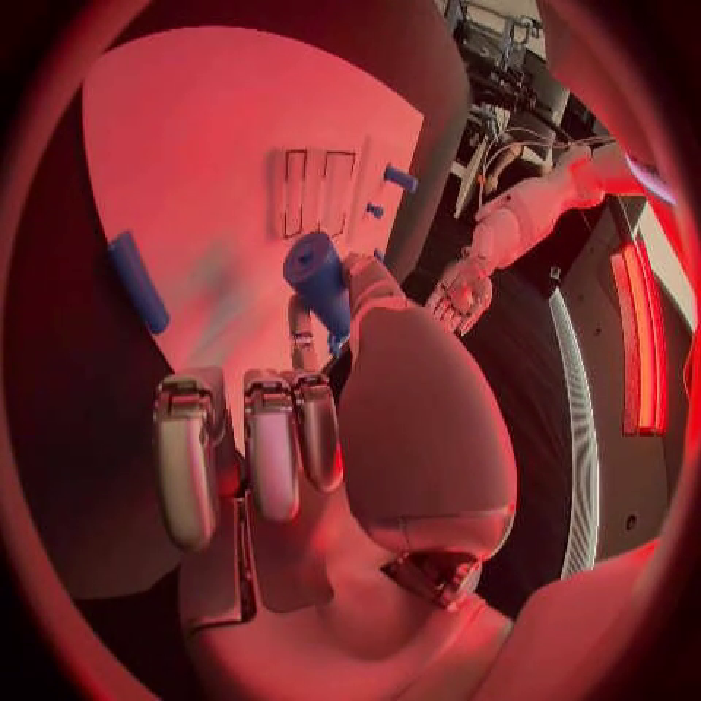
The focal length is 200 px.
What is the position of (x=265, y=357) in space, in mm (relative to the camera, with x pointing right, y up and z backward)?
(-93, -7, -218)

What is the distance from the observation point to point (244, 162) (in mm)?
91

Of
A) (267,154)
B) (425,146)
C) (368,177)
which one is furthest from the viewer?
(425,146)

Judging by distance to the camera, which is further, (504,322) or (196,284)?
(504,322)

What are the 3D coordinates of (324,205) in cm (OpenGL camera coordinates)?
(-1.8, 10.1, -15.4)

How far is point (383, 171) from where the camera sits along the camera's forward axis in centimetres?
21.0

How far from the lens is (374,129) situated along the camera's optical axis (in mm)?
158

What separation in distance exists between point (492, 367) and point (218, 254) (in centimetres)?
144.5

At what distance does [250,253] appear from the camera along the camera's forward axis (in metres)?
0.134

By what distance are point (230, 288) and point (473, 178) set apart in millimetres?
1838

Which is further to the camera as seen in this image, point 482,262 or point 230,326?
point 482,262

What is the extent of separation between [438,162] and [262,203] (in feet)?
1.626

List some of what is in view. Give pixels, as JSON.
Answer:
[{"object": "short blue cylindrical peg", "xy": [319, 279]}]

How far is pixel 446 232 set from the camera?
1.631 meters

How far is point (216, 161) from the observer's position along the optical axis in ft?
0.254

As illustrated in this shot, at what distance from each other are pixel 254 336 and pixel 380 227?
0.774ft

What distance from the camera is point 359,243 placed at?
26.4cm

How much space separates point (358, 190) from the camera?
194mm
